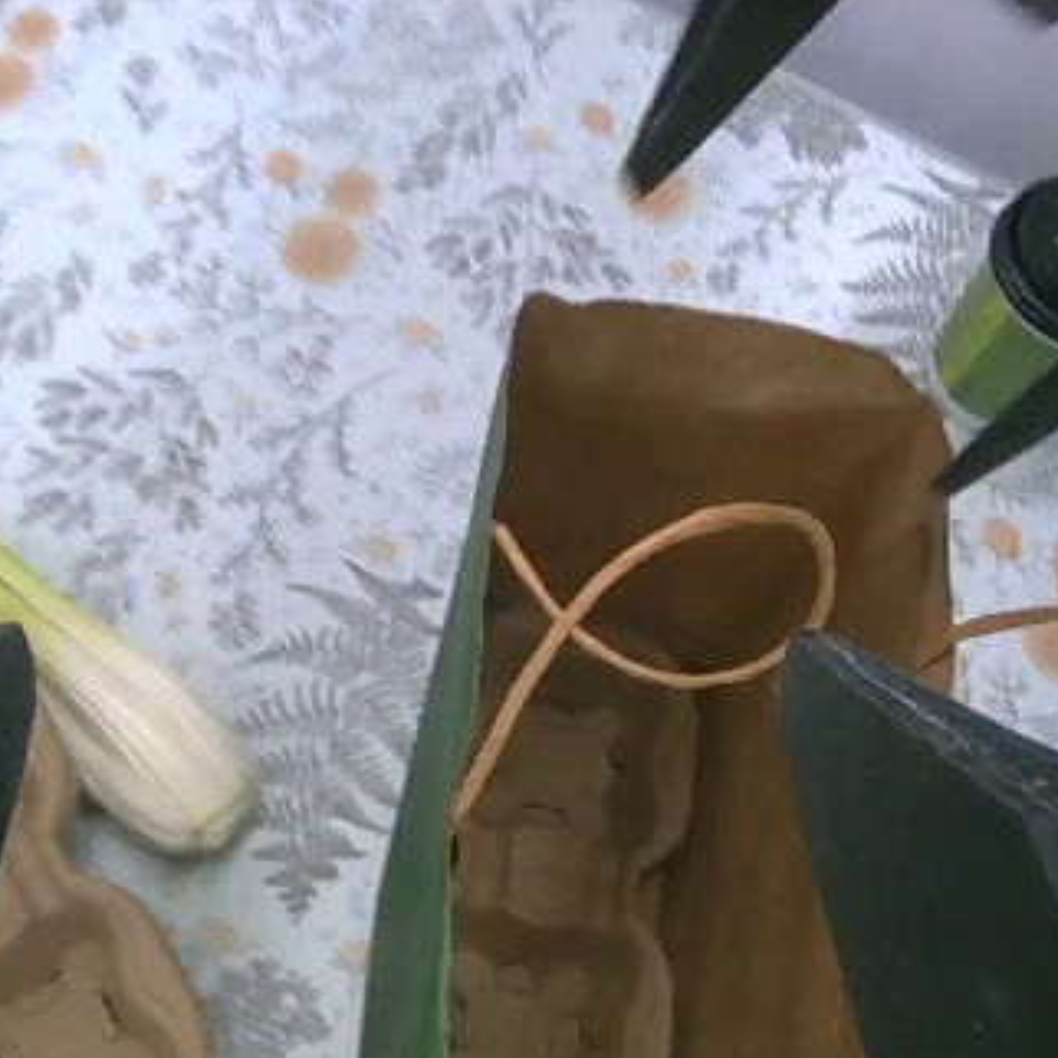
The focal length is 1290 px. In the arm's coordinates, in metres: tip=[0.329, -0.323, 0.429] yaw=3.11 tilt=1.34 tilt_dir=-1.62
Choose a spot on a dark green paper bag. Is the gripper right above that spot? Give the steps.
Dark green paper bag: at (635, 412)
Going straight down, the gripper lands at: (330, 1007)
Offset right in the picture ≈ 0.076 m
Offset up in the picture ≈ 0.136 m
Picture right, in the arm's axes = (cos(yaw), sin(yaw)) = (cos(3.11), sin(3.11)) = (-1.000, 0.032)
Picture up, in the arm's axes = (-sin(yaw), cos(yaw)) = (-0.032, -1.000)
Move = offset right × picture right + offset up × picture up = 0.076 × (-1.000, 0.032) + 0.136 × (-0.032, -1.000) = (-0.080, -0.134) m
New position = tip + move = (0.329, -0.323) + (-0.080, -0.134) = (0.249, -0.457) m
Distance to move = √((-0.080)² + (-0.134)²) = 0.156 m
Lined up (within 0.02 m)? 0.156 ≥ 0.02, so no
